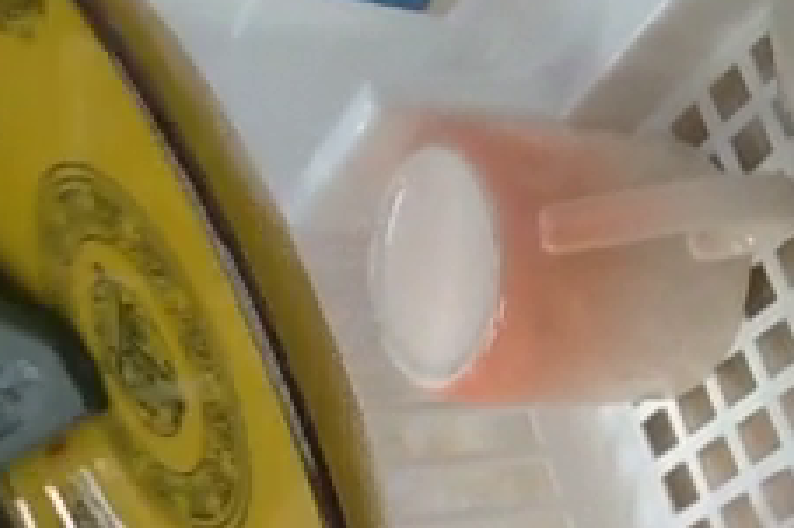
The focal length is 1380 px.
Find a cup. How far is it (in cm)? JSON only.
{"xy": [550, 260], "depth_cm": 38.2}
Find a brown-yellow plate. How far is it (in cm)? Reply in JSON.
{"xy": [5, 110], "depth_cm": 18.5}
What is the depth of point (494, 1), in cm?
51.5
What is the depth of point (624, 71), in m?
0.430
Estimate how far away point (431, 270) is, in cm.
41.0
